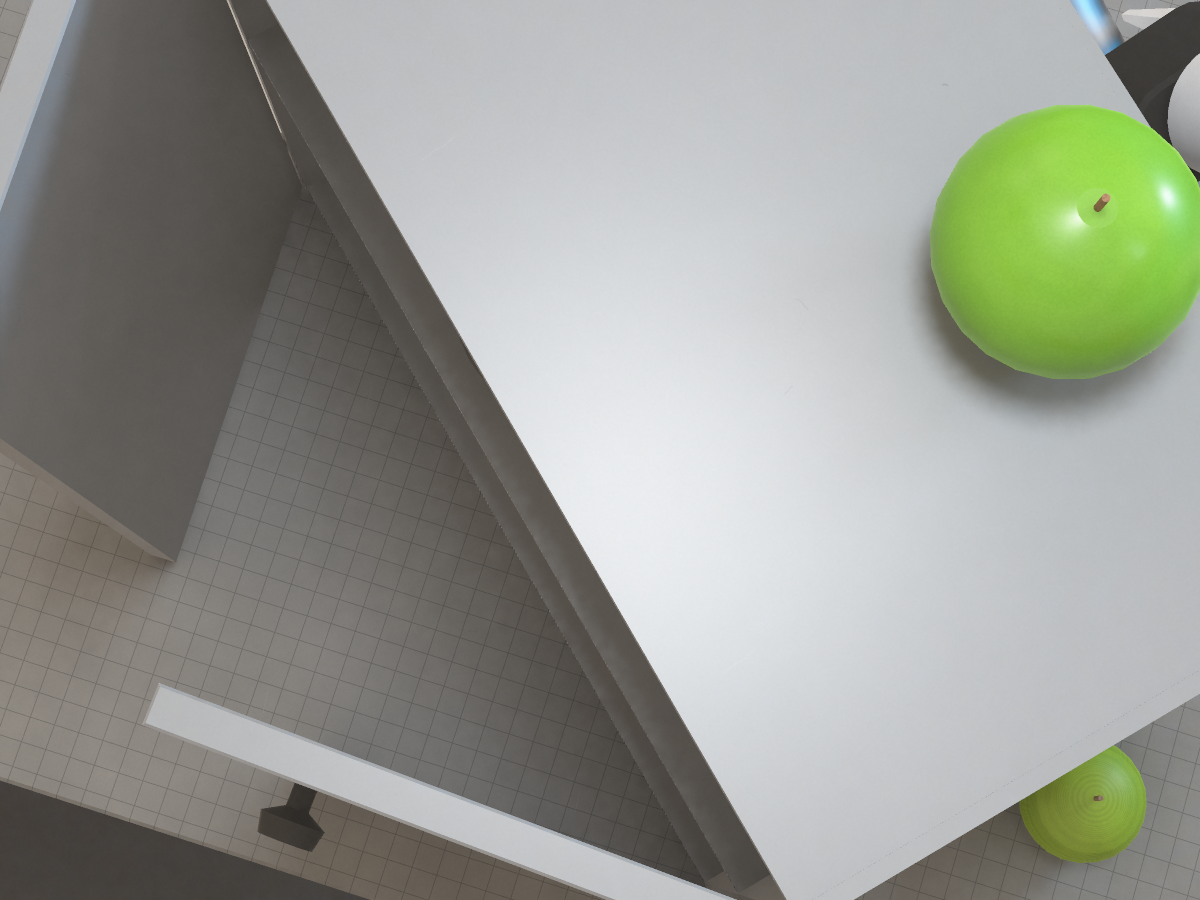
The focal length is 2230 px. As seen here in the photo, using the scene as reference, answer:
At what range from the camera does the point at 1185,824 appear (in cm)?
114.1

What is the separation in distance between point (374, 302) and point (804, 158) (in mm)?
483

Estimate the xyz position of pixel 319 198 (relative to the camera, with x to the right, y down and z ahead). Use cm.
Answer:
(-14.9, -13.4, 118.4)

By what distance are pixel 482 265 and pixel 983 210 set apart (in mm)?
164

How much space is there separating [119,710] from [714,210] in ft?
1.795

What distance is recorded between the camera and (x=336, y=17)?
0.735m

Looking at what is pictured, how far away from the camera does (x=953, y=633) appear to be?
703 mm

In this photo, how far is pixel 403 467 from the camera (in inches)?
45.91

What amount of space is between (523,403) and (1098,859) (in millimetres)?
519

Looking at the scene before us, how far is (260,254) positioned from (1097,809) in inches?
19.71

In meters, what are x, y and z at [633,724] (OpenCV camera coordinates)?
(0.017, 0.140, 1.139)

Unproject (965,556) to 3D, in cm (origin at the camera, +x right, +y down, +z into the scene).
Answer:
(11.6, 3.4, 70.7)

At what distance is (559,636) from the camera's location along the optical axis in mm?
1152

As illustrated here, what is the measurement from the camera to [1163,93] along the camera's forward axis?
954 mm

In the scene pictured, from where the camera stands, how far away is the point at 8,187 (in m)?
0.724

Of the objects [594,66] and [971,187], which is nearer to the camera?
[971,187]

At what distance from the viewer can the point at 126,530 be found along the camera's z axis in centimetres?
104.1

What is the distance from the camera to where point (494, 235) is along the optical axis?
2.372ft

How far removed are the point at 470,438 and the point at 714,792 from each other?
311mm

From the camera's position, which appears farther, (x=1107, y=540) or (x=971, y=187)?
(x=1107, y=540)
